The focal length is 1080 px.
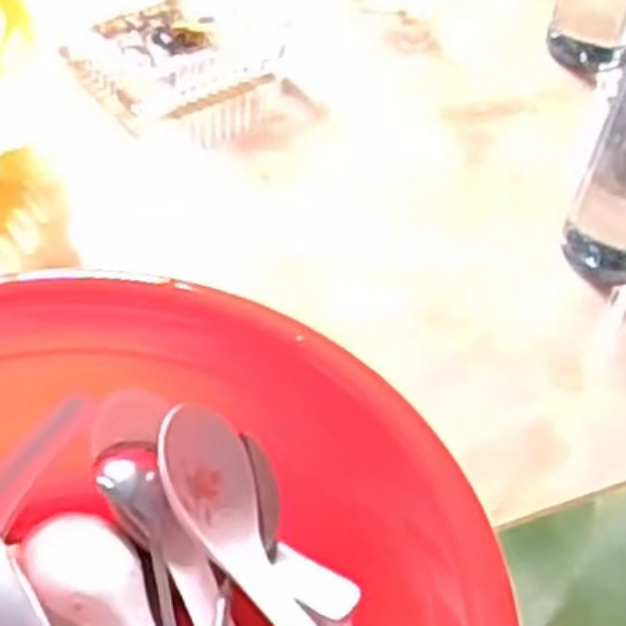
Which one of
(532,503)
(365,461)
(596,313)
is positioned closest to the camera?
(365,461)

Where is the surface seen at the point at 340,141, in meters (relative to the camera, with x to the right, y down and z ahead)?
(0.017, -0.107, 0.680)

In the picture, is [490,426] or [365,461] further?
[490,426]

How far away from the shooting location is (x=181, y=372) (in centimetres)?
46.2

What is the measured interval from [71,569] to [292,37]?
16.30 inches

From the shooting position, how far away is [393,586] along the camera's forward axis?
0.412 m

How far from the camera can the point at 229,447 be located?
46.2cm

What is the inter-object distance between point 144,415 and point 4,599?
0.676ft

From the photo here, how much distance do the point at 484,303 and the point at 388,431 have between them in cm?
18.9

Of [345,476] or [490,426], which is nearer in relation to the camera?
[345,476]

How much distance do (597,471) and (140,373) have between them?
229 mm

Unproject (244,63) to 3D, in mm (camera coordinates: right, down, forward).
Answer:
(-44, -161, 699)

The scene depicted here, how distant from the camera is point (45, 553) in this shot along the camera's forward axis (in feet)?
1.417

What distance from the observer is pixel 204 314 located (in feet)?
1.481

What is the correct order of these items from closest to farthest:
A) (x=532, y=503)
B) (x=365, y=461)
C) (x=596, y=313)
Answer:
(x=365, y=461) → (x=532, y=503) → (x=596, y=313)

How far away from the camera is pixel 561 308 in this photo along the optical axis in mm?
589

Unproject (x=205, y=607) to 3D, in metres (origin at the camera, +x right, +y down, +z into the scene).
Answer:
(-0.043, 0.119, 0.431)

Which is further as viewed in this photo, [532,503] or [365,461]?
[532,503]

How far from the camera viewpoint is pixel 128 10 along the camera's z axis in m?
0.733

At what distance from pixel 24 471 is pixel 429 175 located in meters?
0.312

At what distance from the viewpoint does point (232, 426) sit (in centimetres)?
46.4

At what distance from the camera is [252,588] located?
16.66 inches
